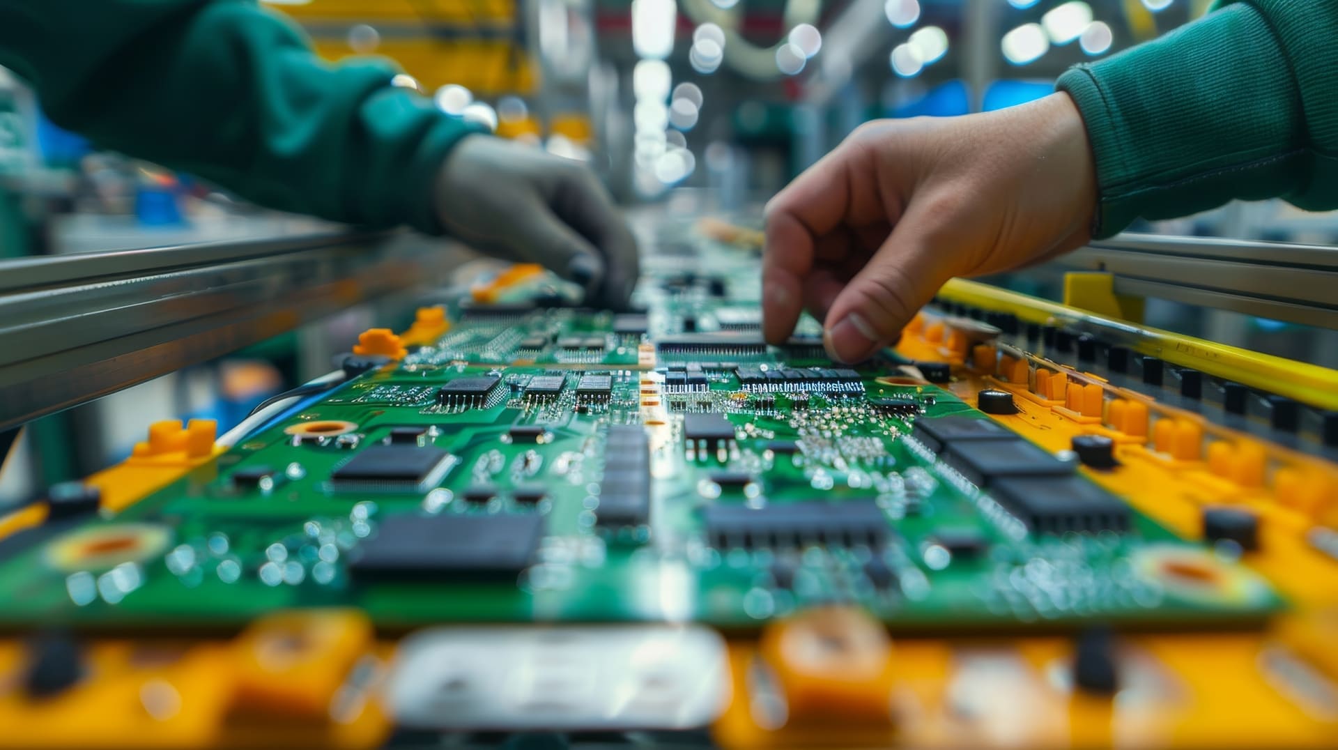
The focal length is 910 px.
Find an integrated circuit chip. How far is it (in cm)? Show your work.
Pixel: (449, 546)
Opposite edges: (352, 556), (541, 536)
Size in the image = √((541 − 352)² + (556 − 536)²) = 190 px
True size ≈ 3.4 cm
Depth = focal length × true size / size in the image = 910 × 3.4 / 190 = 16.3 cm
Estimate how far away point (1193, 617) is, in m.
0.149
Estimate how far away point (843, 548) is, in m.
0.171
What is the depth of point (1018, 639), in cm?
15.0
